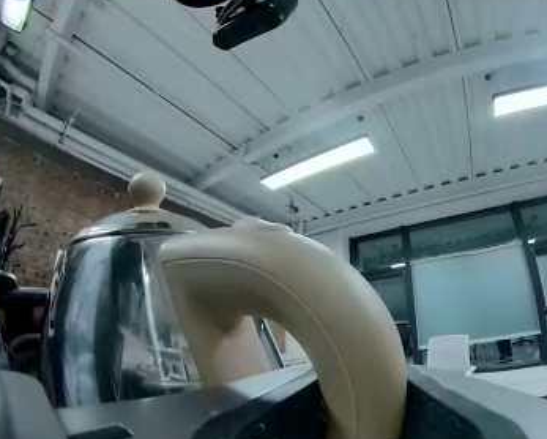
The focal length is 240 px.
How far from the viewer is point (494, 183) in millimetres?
2159

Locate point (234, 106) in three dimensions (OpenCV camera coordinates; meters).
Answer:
(-0.391, -1.005, 2.193)

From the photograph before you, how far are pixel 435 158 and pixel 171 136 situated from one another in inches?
115.14

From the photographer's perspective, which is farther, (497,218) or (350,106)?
(497,218)

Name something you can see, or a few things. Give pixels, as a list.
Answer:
- curved beige handle (338, 360)

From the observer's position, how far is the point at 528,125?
1449 mm

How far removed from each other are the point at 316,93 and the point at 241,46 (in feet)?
2.262

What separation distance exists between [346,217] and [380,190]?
2.521ft

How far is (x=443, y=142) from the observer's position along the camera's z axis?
6.716 ft

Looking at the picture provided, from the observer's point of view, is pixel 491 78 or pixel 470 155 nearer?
pixel 491 78

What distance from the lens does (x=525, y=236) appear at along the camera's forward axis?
1927mm

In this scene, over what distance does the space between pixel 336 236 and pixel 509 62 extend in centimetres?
324.8

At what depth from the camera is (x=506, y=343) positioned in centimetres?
167.4

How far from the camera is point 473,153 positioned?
2.043 meters

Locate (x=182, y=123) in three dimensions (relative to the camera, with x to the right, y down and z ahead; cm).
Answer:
(-94.5, -94.1, 246.3)

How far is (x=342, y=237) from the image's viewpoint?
3.769 m

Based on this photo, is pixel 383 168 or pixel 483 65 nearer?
pixel 483 65

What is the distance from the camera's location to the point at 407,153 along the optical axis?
2.335 meters
